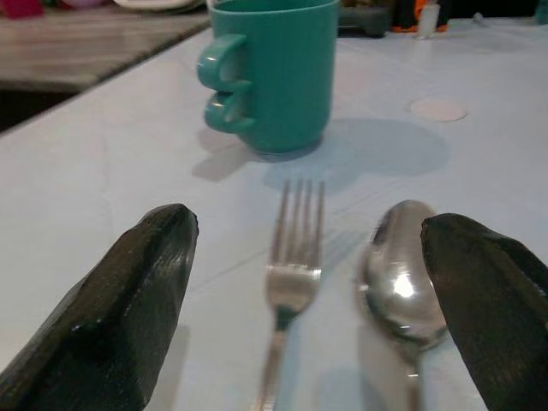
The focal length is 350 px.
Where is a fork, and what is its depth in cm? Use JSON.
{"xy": [294, 270], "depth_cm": 15.5}
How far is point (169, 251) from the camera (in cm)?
7.9
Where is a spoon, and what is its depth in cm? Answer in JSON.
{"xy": [395, 286], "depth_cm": 12.9}
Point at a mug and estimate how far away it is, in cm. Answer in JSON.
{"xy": [267, 63], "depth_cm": 18.8}
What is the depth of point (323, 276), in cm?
15.2
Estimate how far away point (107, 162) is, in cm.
24.8
